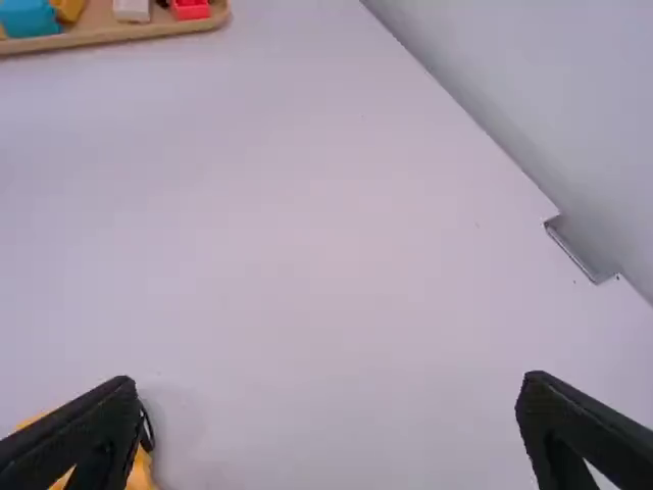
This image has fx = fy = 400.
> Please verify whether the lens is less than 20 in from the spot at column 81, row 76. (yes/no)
Yes.
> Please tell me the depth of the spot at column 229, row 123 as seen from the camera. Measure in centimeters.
34.7 cm.
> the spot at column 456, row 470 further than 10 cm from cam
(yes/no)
Yes.
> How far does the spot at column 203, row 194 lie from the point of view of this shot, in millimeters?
302 mm.
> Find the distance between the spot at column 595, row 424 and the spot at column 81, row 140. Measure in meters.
0.361 m.
